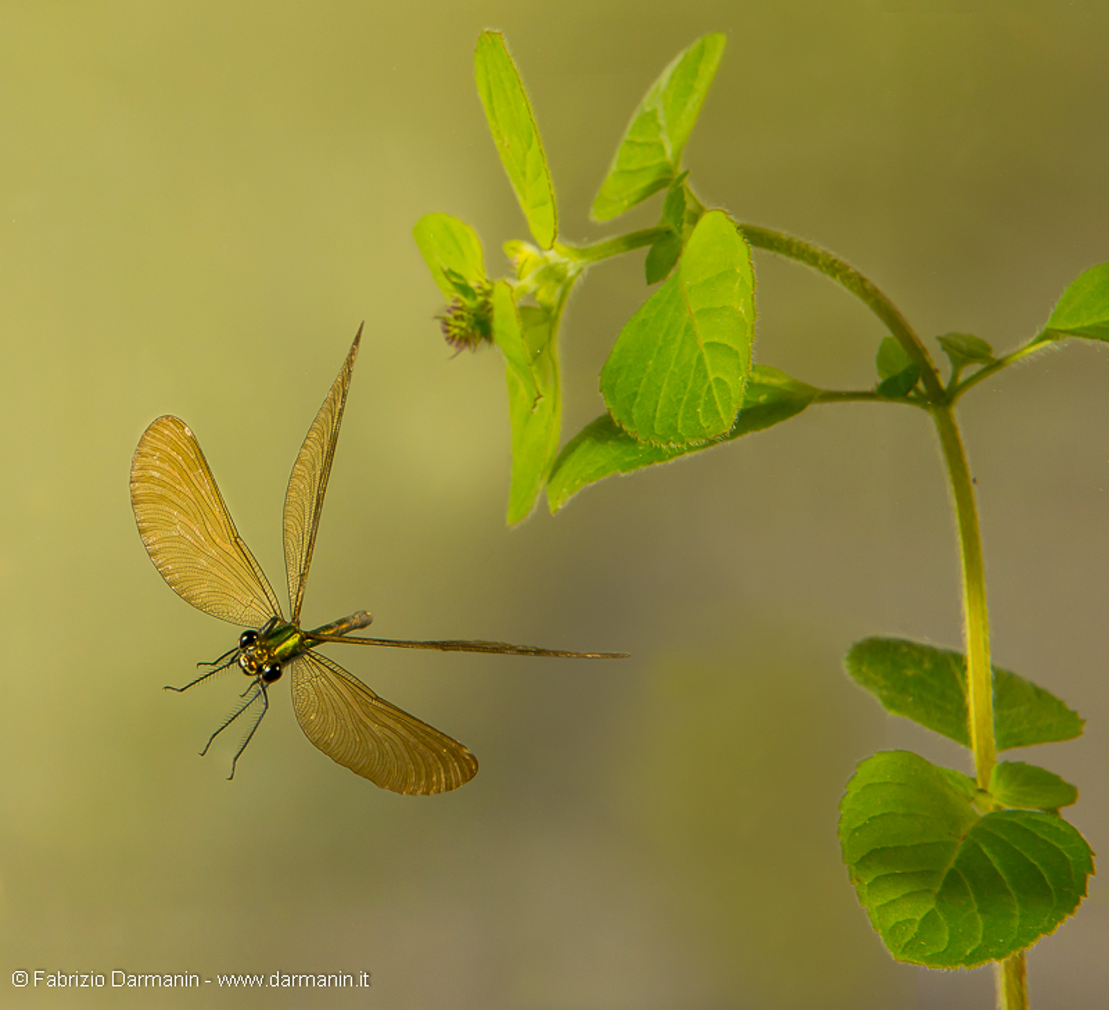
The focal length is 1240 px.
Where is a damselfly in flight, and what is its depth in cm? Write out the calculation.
Position in the image: (255, 606)
Edge pixels: (151, 428), (434, 790)
Span in the image = sqrt((434 - 151)**2 + (790 - 428)**2) = 459 px
Real span ~ 4.7 cm
Distance from the camera = focal length * real span / span in the image = 1240 * 4.7 / 459 = 12.7 cm
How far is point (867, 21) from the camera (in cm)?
17.4
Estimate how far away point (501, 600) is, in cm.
17.8
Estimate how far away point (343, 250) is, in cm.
17.2
